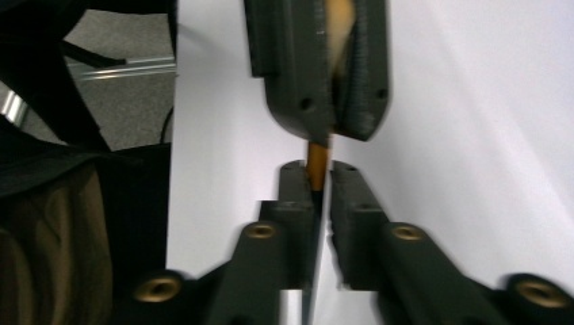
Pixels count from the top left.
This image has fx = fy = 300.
the spot at pixel (498, 53) camera distance (centimeters) = 28
the spot at pixel (52, 253) distance from lens (centimeters) = 26
the spot at pixel (284, 156) vs the spot at pixel (65, 188) farther = spot at pixel (65, 188)
the spot at pixel (64, 312) distance to camera (centimeters) = 24
spatial distance the spot at pixel (52, 253) to the spot at pixel (498, 53) (centimeters) = 45
the spot at pixel (145, 207) rearward offset from the spot at pixel (196, 156) (centimeters) = 9
